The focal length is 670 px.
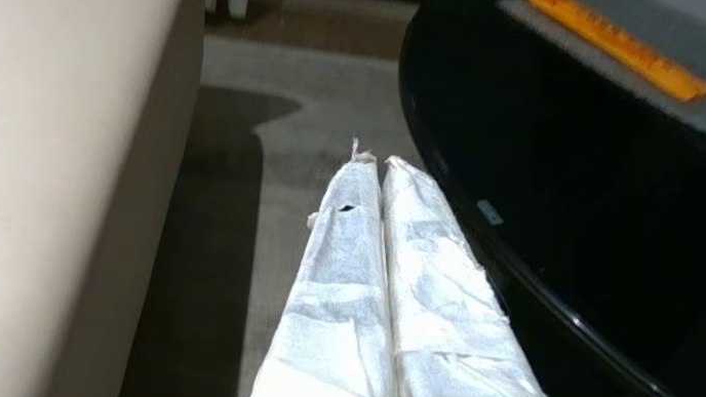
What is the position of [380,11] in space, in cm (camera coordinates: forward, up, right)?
(179.9, 49.7, 6.9)

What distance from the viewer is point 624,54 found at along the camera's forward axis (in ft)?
2.523

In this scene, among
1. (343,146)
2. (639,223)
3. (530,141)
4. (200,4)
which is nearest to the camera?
(639,223)

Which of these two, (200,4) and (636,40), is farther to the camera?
(200,4)

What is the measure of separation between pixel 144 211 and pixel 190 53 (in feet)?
1.025

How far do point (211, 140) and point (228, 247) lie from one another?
287mm

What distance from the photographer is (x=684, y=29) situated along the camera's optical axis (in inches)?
34.70

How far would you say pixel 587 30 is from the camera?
802 millimetres

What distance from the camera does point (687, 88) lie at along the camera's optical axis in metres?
0.730

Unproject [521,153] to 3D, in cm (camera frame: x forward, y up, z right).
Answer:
(60.1, 4.0, 14.8)

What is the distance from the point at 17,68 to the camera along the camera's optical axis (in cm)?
55.3

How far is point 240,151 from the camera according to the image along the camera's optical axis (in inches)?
49.29

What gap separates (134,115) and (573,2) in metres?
0.561

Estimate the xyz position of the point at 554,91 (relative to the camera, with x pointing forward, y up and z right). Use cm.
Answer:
(69.9, 10.9, 20.5)

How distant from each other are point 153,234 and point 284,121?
66.6 cm

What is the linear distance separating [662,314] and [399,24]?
1378 millimetres

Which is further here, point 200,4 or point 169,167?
point 200,4

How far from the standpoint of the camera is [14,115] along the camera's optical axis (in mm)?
509

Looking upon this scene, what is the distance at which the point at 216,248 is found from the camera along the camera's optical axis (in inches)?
41.41

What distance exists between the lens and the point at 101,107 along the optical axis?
540 millimetres

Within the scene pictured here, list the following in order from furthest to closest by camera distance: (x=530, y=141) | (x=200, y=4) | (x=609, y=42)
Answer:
1. (x=200, y=4)
2. (x=609, y=42)
3. (x=530, y=141)

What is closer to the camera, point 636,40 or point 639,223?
point 639,223

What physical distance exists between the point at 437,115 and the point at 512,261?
0.182 metres
